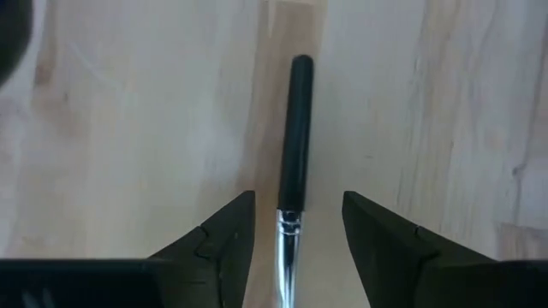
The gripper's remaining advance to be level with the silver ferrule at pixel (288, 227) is 0.8 centimeters.
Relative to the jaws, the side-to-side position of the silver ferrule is 0.5 centimeters to the left.
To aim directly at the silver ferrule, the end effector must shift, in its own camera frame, down.
